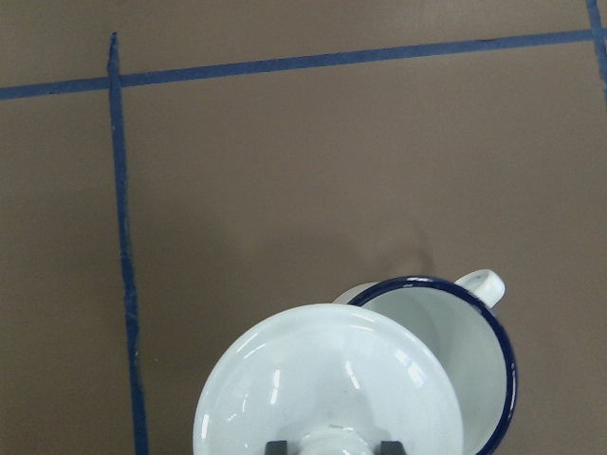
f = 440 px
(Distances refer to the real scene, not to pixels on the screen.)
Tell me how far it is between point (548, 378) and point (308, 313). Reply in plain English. Estimated: 259 mm.
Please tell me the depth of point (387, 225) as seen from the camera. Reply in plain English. Point (387, 225) sits about 347 mm away.
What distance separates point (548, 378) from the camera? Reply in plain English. Roughly 342 mm.
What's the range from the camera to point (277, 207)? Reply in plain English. Approximately 344 mm.
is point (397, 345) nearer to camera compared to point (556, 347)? Yes
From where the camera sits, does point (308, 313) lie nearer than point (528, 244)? Yes
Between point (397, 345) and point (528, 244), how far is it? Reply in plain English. Estimated: 220 mm.
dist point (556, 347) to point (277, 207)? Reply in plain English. 244 mm or so.
